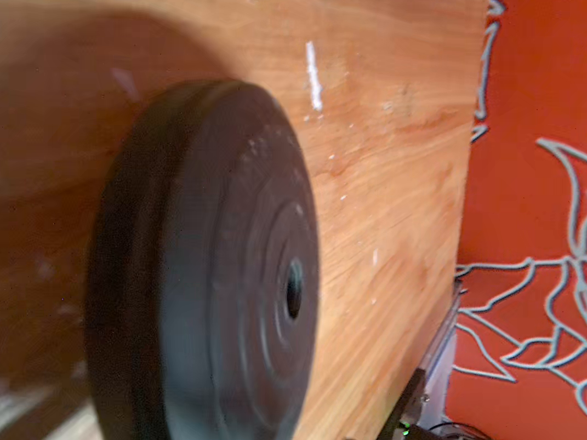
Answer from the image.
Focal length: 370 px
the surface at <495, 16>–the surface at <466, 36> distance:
17 centimetres.
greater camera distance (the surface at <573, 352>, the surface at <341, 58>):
The surface at <573, 352>.
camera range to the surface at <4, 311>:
7 centimetres.
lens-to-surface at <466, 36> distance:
40 centimetres.
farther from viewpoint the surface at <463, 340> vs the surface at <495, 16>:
The surface at <463, 340>.
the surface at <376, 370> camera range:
32 centimetres.
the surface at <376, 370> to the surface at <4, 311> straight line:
29 centimetres.
